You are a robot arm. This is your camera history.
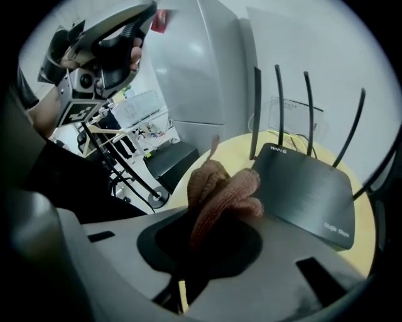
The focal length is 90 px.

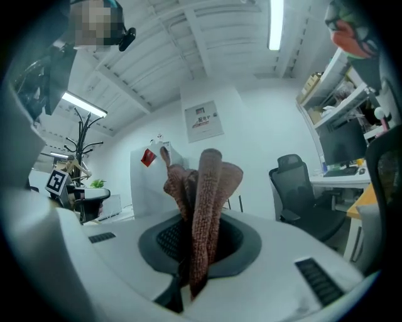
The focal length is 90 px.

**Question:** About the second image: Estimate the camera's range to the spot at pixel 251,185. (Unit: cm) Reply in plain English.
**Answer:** About 94.5cm.

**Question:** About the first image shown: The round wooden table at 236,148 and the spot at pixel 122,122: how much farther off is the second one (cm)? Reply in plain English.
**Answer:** I'd say 47.9cm.

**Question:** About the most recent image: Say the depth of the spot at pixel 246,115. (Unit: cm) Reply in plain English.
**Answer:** Close to 109.5cm.

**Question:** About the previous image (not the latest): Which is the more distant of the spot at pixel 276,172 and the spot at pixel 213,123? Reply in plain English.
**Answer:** That would be the spot at pixel 213,123.

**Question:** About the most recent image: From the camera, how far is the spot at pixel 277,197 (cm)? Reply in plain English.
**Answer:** Depth: 86.0cm.

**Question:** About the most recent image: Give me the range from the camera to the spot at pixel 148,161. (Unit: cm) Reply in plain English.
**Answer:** Approximately 89.5cm.

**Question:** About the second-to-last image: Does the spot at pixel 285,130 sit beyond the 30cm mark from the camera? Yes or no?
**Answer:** Yes

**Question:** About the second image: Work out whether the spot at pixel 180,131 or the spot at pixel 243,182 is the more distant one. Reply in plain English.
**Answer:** My answer is the spot at pixel 180,131.

